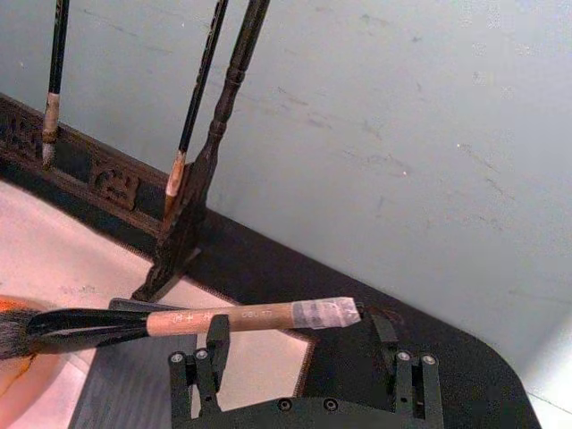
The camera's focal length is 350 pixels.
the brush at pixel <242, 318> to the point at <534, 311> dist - 42 centimetres
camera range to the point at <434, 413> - 11 centimetres
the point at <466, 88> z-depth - 37 centimetres
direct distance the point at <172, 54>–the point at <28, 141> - 20 centimetres
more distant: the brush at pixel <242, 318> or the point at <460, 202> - the point at <460, 202>
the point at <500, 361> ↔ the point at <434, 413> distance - 39 centimetres
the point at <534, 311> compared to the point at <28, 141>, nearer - the point at <28, 141>
